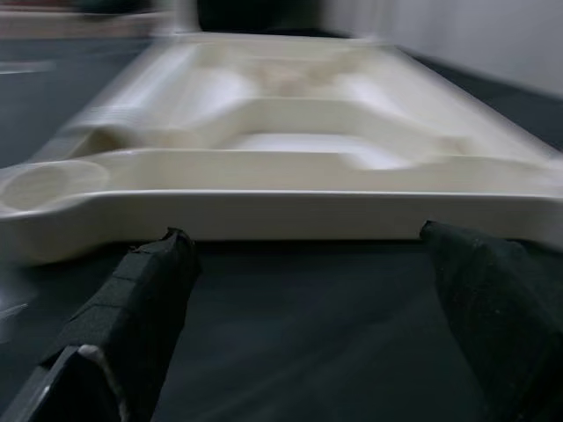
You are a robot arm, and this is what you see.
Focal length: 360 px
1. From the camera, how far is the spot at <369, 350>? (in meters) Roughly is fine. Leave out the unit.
0.15
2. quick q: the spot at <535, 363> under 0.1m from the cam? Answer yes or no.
Yes
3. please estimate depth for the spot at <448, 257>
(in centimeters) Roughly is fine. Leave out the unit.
9
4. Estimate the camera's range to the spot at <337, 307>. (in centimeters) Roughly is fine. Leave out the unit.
17
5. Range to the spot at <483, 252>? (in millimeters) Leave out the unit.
78
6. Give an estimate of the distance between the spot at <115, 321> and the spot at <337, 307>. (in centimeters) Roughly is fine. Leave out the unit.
13
